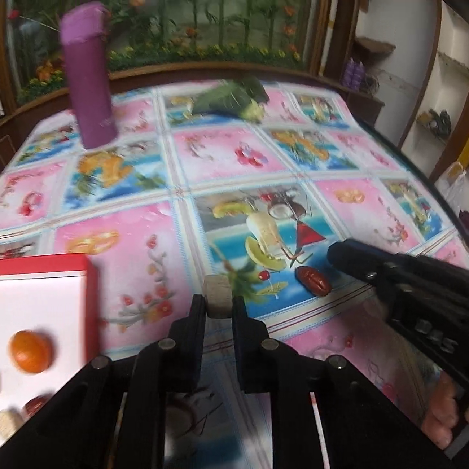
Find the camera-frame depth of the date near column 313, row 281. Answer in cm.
15.6 centimeters
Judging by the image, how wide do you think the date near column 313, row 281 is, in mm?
17 millimeters
